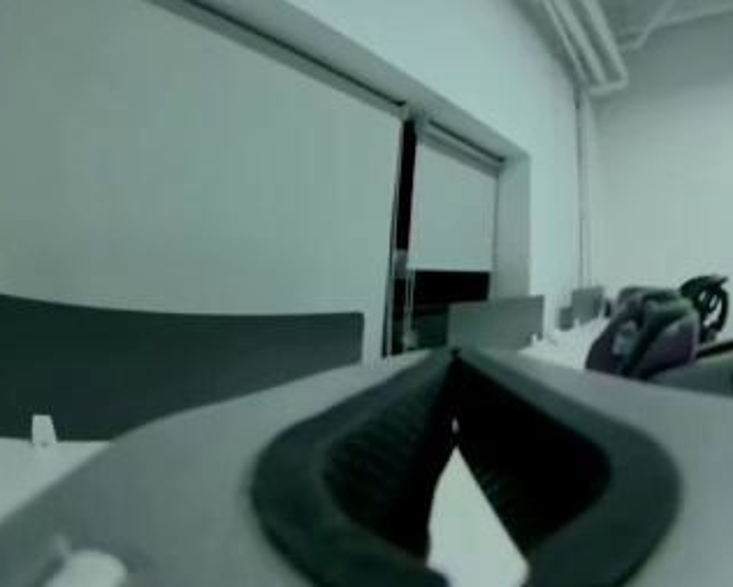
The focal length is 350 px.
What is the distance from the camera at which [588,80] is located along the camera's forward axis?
85.32 inches

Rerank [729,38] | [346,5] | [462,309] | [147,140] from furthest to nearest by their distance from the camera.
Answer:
[729,38]
[462,309]
[346,5]
[147,140]

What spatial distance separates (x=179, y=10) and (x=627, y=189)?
3142mm

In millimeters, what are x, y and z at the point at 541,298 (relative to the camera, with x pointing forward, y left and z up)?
(1671, -876, -59)

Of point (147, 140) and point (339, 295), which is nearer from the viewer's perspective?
point (147, 140)

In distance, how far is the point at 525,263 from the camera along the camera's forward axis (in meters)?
1.731

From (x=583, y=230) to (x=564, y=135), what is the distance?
79.6 centimetres

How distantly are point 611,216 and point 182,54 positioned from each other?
3.068 meters

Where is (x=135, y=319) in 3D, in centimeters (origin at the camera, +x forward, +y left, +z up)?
(62.9, 42.1, -6.6)

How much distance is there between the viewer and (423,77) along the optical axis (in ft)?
3.488

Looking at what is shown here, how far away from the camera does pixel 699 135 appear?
5.905 feet

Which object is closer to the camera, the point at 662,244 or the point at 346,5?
the point at 346,5

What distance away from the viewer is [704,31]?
1533 mm

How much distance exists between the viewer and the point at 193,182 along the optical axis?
2.686 ft

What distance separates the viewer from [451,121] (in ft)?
4.459

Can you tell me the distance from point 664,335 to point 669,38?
3636 millimetres

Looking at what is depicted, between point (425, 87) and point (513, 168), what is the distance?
0.895m

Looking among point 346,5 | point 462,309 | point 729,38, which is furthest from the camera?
point 729,38

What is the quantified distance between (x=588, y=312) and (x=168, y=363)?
2440 mm

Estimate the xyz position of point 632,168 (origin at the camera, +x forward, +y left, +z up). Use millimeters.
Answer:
(2253, -2205, 929)

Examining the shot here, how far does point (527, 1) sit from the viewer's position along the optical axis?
161.5 centimetres

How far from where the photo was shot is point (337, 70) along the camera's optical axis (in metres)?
1.021

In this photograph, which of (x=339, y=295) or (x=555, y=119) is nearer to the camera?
(x=339, y=295)
